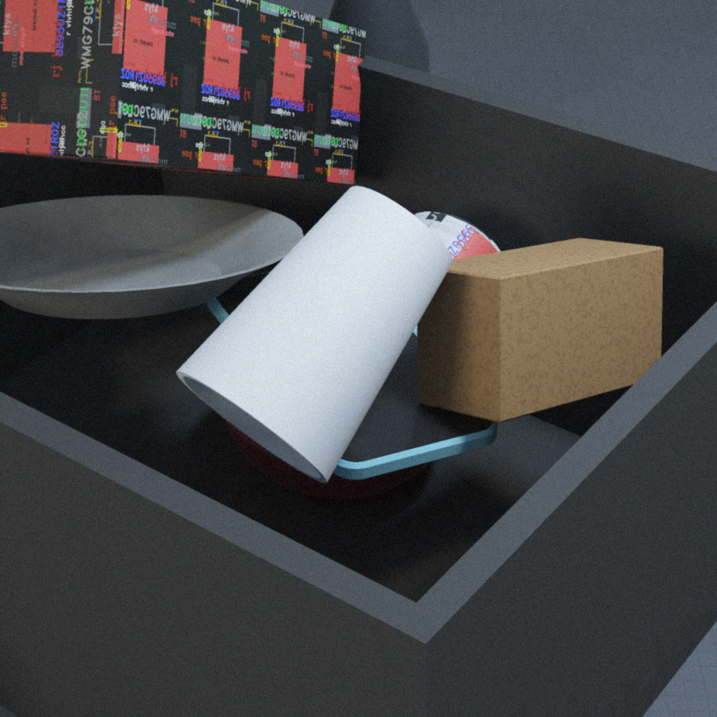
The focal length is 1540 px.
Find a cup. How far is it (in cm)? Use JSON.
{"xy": [322, 332], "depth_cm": 53.8}
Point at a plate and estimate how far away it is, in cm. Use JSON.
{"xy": [133, 253], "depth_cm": 71.2}
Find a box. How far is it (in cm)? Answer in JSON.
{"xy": [540, 328], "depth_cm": 58.4}
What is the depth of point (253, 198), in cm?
83.2
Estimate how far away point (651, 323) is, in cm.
63.1
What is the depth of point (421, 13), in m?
1.205
